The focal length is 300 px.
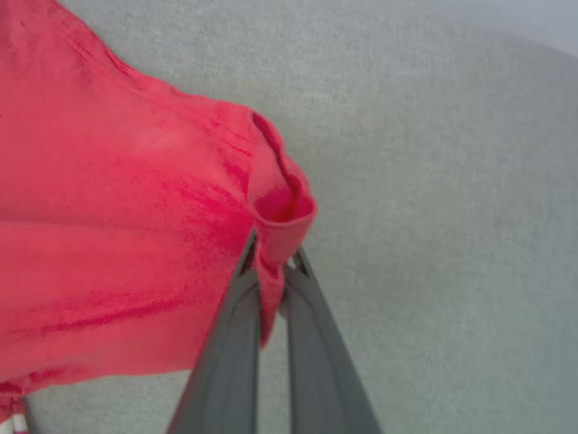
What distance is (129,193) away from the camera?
0.590ft

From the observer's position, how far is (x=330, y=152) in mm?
205

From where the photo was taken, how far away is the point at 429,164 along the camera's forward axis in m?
0.21

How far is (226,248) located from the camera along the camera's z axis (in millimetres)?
183

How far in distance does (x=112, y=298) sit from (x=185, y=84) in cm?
14.9

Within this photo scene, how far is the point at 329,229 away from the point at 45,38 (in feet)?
0.77

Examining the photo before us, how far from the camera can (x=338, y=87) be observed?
8.39 inches

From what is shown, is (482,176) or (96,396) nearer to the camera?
(96,396)

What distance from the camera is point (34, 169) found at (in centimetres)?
17.4

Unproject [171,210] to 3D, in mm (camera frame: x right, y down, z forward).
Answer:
(-75, -5, 182)

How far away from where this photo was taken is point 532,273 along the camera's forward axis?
22.2 cm

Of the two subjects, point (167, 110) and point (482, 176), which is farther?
point (482, 176)

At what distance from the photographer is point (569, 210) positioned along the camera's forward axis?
0.761ft

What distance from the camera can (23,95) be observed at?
0.18 m

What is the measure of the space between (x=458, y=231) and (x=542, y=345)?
109 mm

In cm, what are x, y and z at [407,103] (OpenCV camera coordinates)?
(8.7, -8.4, 22.0)

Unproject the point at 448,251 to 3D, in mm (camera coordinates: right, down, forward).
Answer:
(111, 24, 211)

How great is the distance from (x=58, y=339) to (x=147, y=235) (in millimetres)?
83

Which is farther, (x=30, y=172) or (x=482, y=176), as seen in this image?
(x=482, y=176)

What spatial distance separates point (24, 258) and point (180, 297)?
0.10m

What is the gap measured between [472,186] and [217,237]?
18.5cm
